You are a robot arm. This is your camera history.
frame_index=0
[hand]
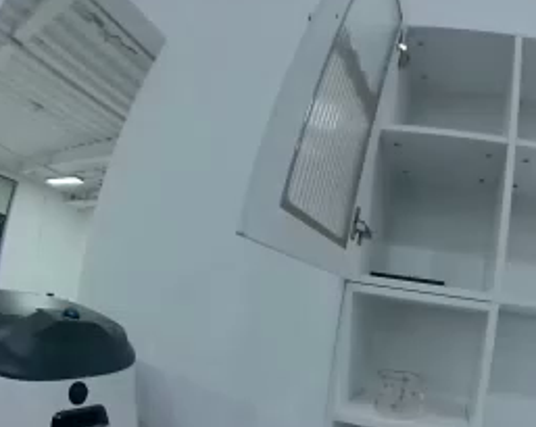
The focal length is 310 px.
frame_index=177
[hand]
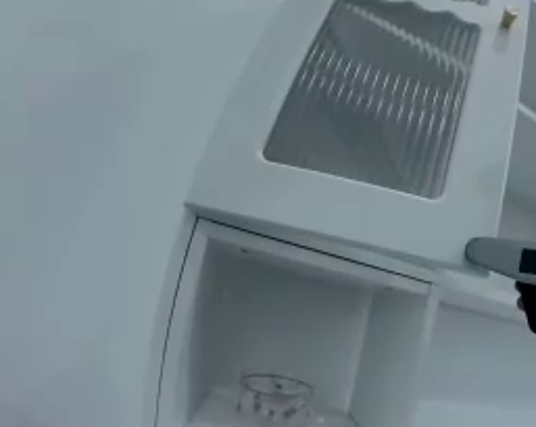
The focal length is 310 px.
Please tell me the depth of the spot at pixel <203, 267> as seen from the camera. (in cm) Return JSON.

{"value_cm": 34.7}

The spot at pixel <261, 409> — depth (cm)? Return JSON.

{"value_cm": 32.9}

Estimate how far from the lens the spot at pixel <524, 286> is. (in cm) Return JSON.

{"value_cm": 20.9}

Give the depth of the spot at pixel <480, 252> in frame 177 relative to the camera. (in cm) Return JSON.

{"value_cm": 21.8}

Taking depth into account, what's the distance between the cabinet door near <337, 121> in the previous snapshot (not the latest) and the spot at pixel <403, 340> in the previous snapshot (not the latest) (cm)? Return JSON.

{"value_cm": 52.2}

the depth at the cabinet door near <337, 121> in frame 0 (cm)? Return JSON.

{"value_cm": 47.5}

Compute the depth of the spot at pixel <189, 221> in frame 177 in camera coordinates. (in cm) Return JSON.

{"value_cm": 34.0}

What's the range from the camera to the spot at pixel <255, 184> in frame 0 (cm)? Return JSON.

{"value_cm": 34.0}

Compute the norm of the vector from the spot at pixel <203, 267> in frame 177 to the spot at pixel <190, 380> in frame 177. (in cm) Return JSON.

{"value_cm": 14.3}

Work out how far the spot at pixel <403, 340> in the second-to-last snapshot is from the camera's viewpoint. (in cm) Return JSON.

{"value_cm": 66.1}

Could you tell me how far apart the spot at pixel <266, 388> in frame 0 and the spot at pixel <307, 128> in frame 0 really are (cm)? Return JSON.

{"value_cm": 75.0}

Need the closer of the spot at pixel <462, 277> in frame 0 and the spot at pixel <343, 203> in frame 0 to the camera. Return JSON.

{"value": "spot at pixel <343, 203> in frame 0"}

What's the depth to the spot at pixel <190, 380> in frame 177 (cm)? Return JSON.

{"value_cm": 37.3}

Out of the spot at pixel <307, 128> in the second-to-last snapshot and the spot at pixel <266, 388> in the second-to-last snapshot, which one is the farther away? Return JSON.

{"value": "spot at pixel <266, 388> in the second-to-last snapshot"}

